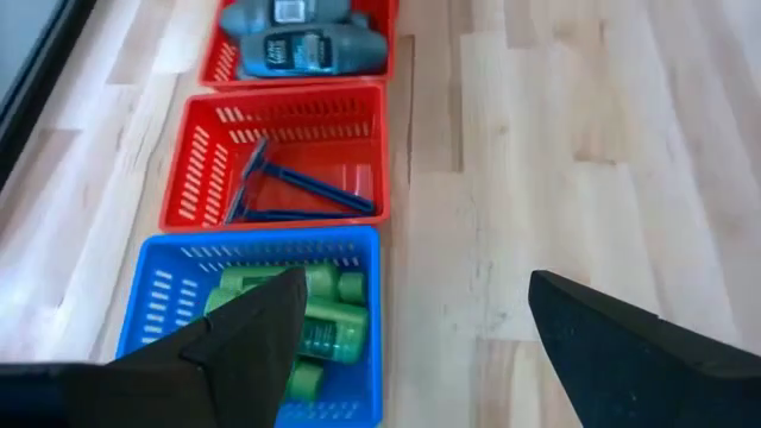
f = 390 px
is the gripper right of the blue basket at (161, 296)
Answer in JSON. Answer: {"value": true}
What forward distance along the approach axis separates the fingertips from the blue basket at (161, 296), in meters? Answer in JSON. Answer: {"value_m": 0.119}
